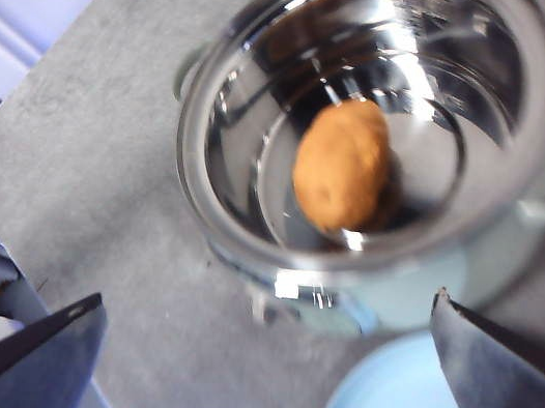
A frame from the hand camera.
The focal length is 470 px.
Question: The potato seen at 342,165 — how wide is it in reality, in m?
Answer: 0.066 m.

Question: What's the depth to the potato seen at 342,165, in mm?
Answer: 299 mm.

